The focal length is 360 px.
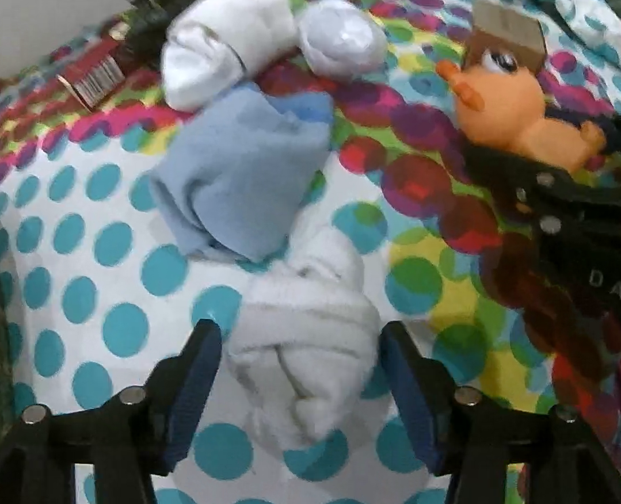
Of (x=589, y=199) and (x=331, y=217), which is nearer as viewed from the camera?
(x=589, y=199)

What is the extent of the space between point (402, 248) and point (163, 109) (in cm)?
15.6

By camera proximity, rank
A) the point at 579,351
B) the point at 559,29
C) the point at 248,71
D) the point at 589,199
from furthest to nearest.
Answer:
1. the point at 559,29
2. the point at 248,71
3. the point at 579,351
4. the point at 589,199

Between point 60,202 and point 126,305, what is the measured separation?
0.085 meters

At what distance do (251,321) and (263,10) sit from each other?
0.152m

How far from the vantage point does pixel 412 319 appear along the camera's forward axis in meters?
0.136

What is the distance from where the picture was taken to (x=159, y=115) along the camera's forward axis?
18.4 cm

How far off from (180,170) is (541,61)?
0.181 meters

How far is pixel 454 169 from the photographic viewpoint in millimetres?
159

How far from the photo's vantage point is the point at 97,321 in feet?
0.467

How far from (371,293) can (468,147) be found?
7.7 centimetres

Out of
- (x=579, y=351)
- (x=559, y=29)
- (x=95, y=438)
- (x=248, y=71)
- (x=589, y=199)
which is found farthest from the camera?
(x=559, y=29)

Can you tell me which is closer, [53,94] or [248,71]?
[248,71]

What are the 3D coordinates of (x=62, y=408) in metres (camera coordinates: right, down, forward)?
(-0.118, 0.078, 0.127)

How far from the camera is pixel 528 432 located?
0.065 meters

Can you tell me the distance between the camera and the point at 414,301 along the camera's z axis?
138 millimetres

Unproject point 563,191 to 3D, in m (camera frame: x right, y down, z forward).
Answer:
(0.086, -0.019, 0.096)

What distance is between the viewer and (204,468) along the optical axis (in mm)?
118

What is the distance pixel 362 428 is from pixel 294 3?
0.899 feet

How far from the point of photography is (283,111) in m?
0.160

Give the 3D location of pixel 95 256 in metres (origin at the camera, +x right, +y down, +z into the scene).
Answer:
(-0.107, 0.004, 0.154)

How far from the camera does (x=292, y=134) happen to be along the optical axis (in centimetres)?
15.2

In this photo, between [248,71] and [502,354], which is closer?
[502,354]
